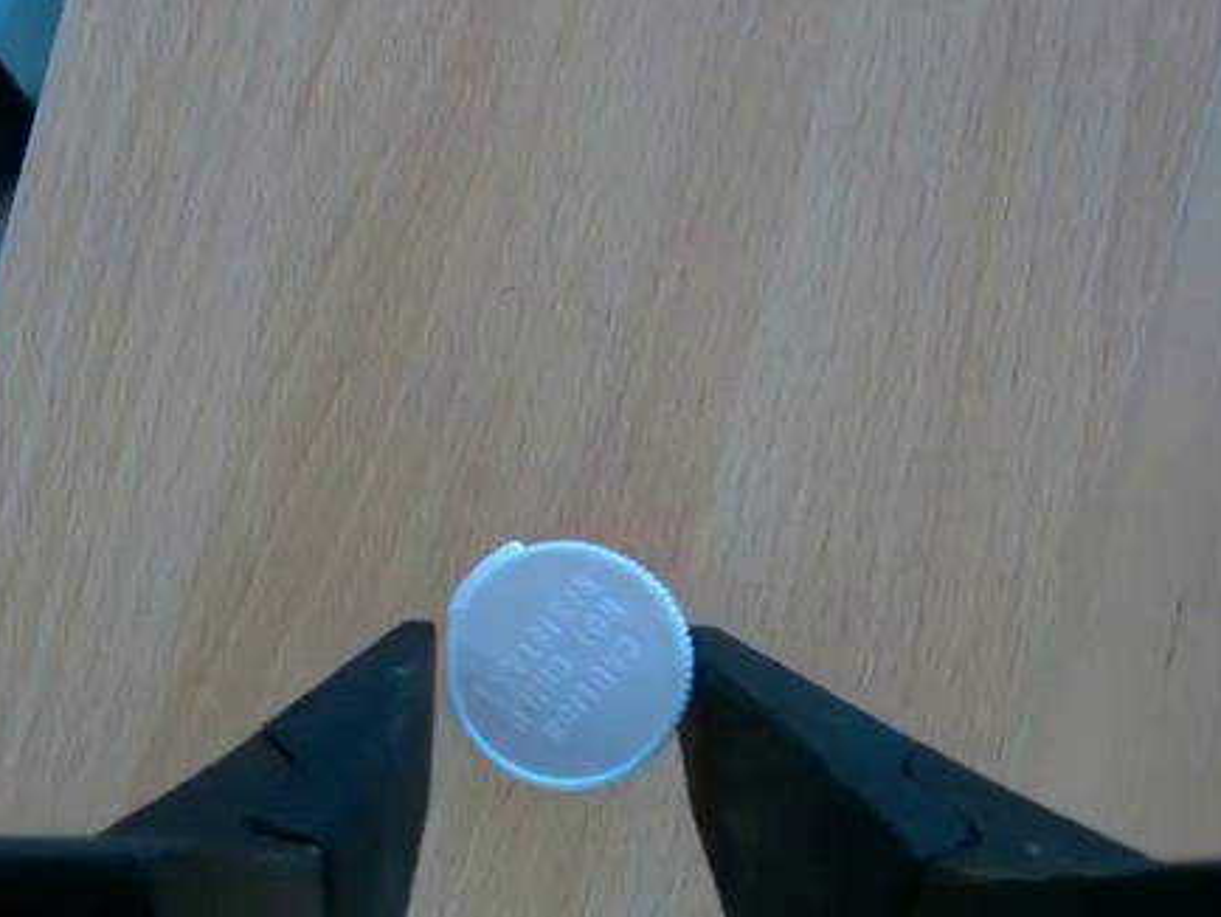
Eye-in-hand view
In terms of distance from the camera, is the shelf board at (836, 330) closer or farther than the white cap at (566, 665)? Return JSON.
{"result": "farther"}
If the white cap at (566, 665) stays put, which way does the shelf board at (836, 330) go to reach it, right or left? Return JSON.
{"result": "left"}
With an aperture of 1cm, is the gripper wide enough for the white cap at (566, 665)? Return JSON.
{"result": false}
